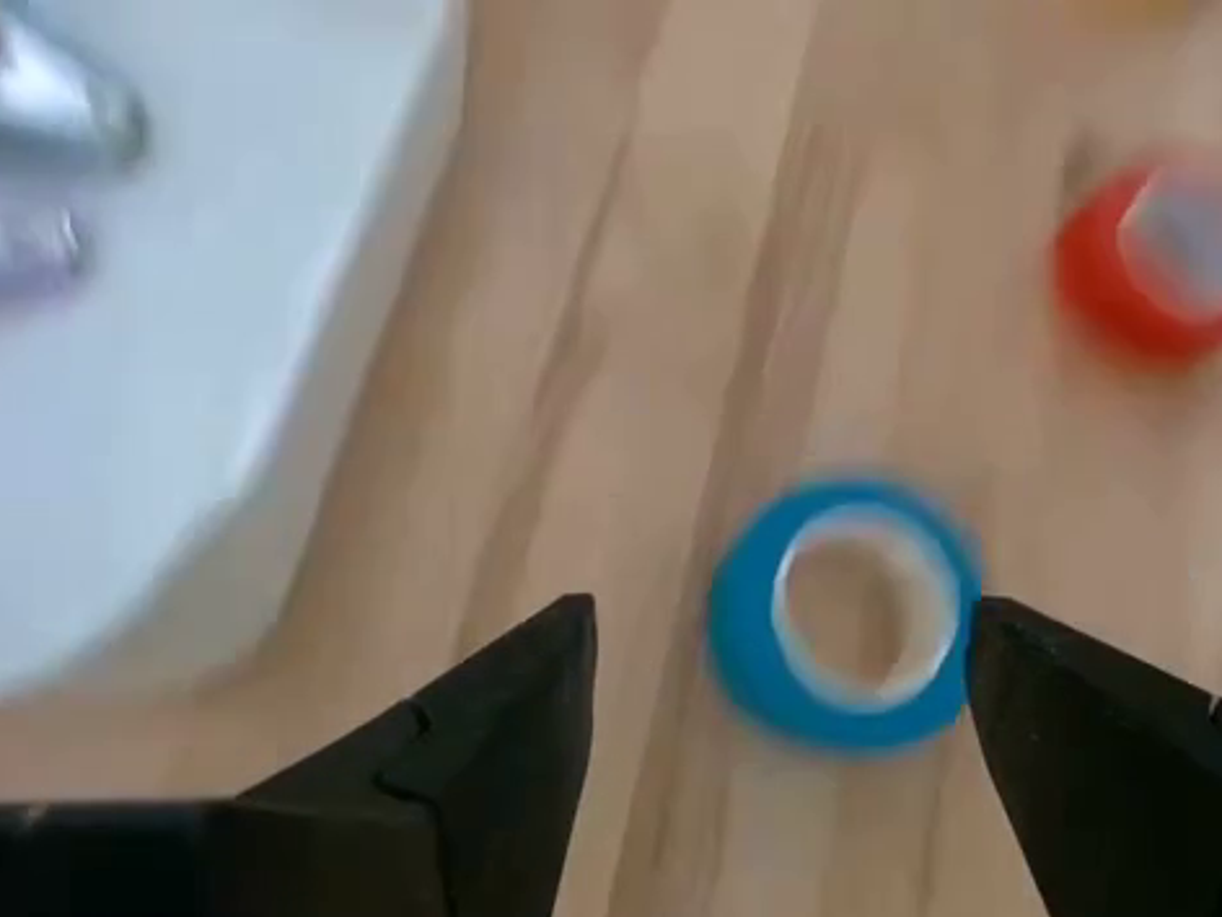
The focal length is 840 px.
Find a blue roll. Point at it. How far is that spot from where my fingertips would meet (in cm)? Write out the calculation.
Where the fingertips would meet: at (775, 622), depth ~ 11.0 cm
Blue roll: at (832, 713), depth ~ 17.7 cm
Ahead = object depth - fingertip depth = 17.7 - 11.0 = 6.7 cm
Right of the fingertips ~ 1.8 cm
Down from the fingertips ~ 3.1 cm
Straight-line distance = sqrt(ahead**2 + right**2 + down**2) = sqrt(6.7**2 + 1.8**2 + 3.1**2) = 7.6 cm
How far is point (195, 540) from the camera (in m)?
0.182
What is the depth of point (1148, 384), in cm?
25.8
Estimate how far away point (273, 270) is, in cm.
20.6
